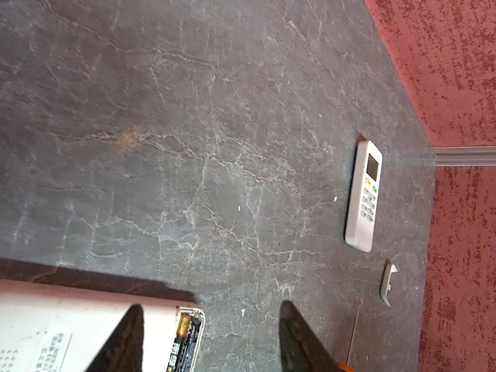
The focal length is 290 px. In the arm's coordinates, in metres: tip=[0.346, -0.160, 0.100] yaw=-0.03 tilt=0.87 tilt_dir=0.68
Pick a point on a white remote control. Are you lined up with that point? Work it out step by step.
White remote control: at (369, 157)
Going straight down, the gripper lands at: (100, 259)
Error right in the image ≈ 0.347 m
Error up in the image ≈ 0.062 m
Image right, in the arm's axes = (cos(yaw), sin(yaw)) = (cos(-0.03), sin(-0.03)) = (1.000, -0.030)
Image up, in the arm's axes = (-sin(yaw), cos(yaw)) = (0.030, 1.000)
Move = error right * image right + error up * image up = 0.347 * (1.000, -0.030) + 0.062 * (0.030, 1.000) = (0.349, 0.052) m
New position = tip + move = (0.346, -0.160) + (0.349, 0.052) = (0.695, -0.108) m
Distance to move = sqrt(0.349^2 + 0.052^2) = 0.353 m
Lined up (within 0.02 m)? 0.353 >= 0.02, so no
